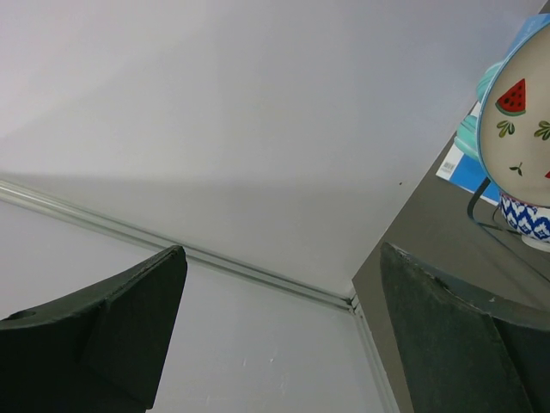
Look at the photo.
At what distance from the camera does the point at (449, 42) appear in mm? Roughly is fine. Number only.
612
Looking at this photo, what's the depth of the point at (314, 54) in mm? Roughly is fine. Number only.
610
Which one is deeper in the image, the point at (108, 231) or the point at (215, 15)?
point at (108, 231)
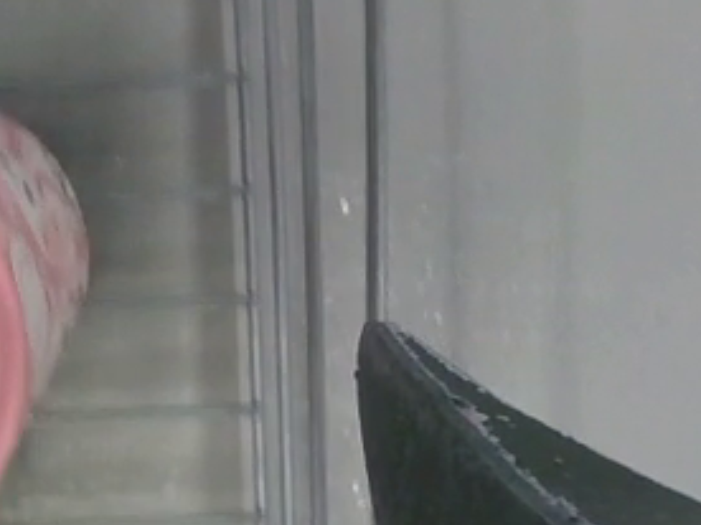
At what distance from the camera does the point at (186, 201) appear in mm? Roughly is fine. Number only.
288
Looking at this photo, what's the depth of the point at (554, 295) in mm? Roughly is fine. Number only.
311
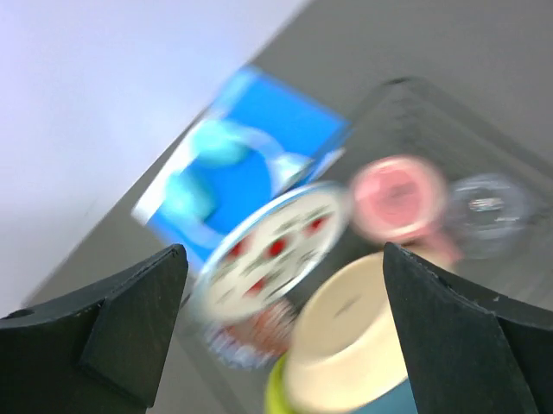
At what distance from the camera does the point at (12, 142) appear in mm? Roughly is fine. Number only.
443
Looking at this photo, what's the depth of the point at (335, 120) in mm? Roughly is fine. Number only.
520
